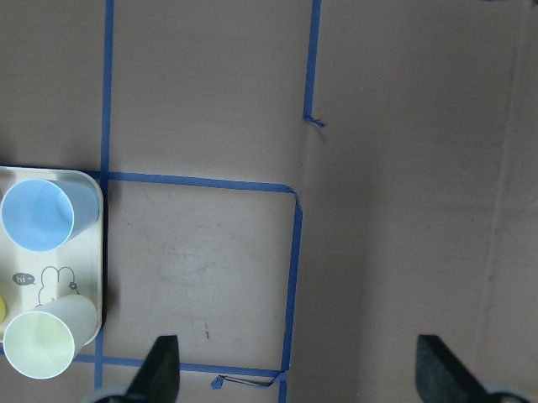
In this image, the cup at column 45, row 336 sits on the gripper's left.
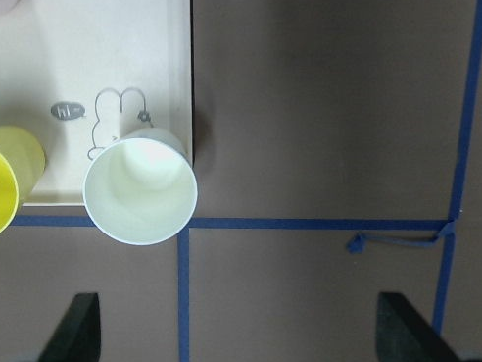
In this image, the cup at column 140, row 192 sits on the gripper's left.
